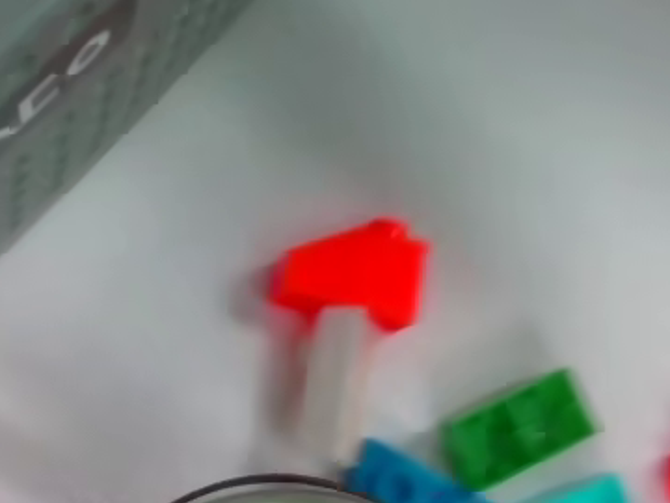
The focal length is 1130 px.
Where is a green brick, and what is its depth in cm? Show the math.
Position in the image: (535, 421)
Edges: (451, 463), (580, 400)
Apparent size = √((580 - 451)² + (463 - 400)²) = 144 px
Actual size ≈ 3.2 cm
Depth = focal length · actual size / apparent size = 1130 · 3.2 / 144 = 25.1 cm
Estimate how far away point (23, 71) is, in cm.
13.7
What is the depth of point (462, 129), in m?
0.283
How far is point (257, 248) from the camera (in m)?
0.263
